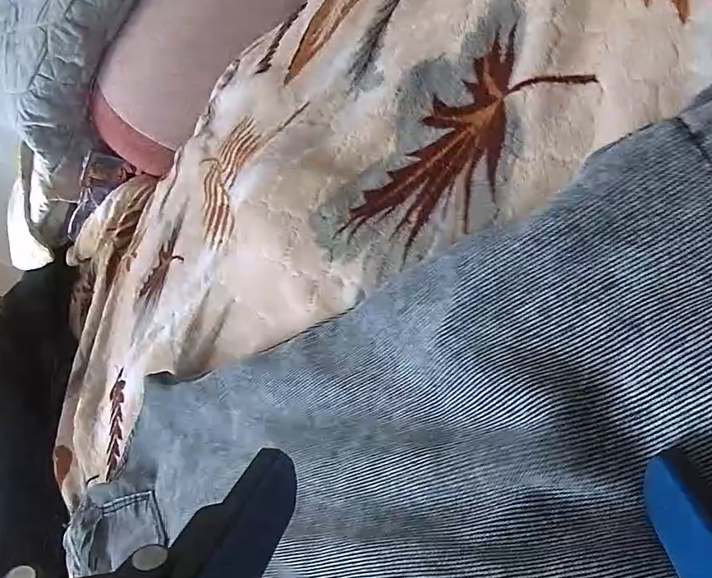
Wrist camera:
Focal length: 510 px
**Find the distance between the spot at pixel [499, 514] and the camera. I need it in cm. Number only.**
11.8

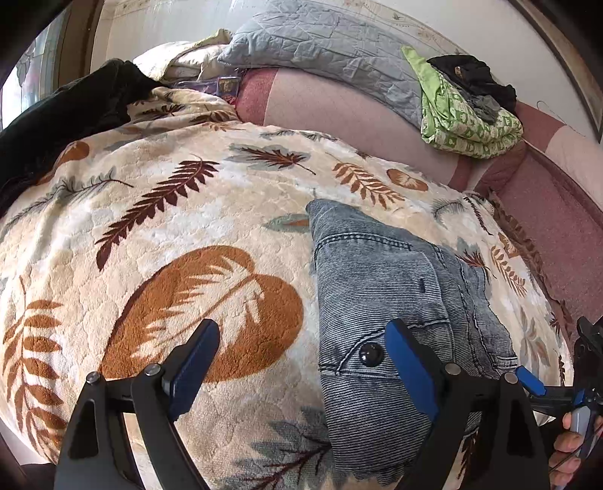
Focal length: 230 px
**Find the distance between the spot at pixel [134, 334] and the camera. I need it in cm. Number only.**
11.7

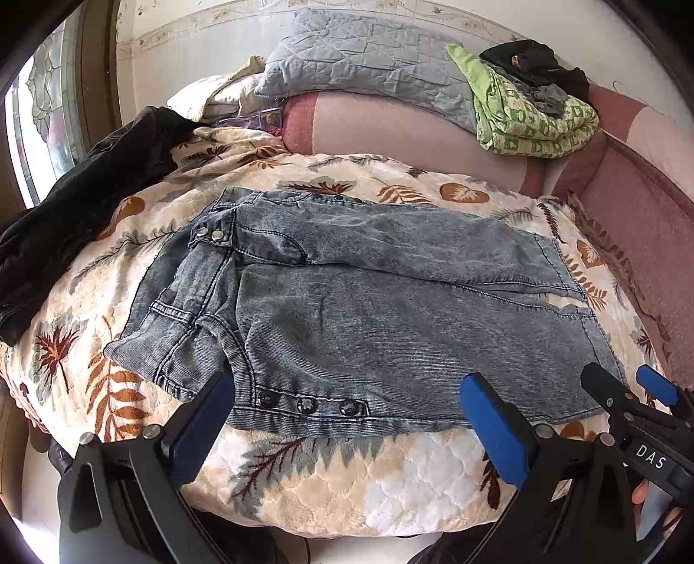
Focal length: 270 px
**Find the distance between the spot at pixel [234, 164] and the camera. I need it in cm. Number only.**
49.4

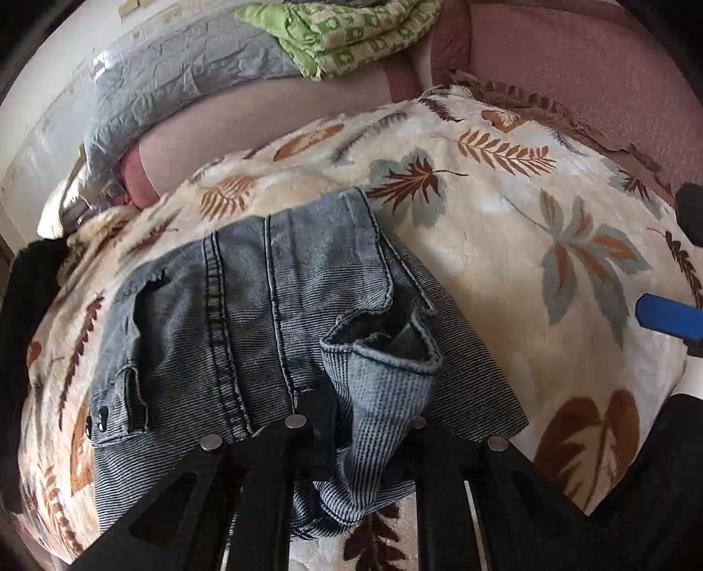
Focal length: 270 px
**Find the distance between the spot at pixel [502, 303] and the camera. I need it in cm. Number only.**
14.4

